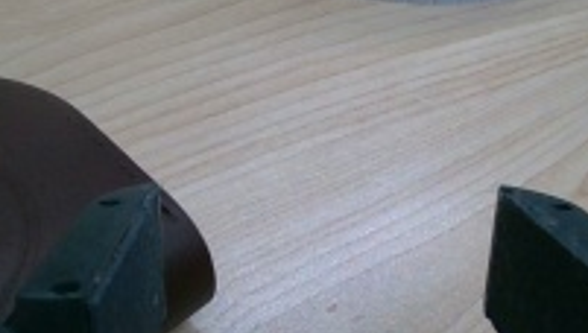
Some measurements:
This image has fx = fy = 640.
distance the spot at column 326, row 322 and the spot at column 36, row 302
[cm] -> About 9.2 cm apart.
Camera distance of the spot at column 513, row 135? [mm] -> That's 203 mm.
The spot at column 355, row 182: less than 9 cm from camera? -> Nope.
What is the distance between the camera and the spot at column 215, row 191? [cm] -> Looks like 16.9 cm.
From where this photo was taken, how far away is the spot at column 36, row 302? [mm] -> The camera is 66 mm from the spot at column 36, row 302.
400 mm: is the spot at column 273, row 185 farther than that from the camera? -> Nope.
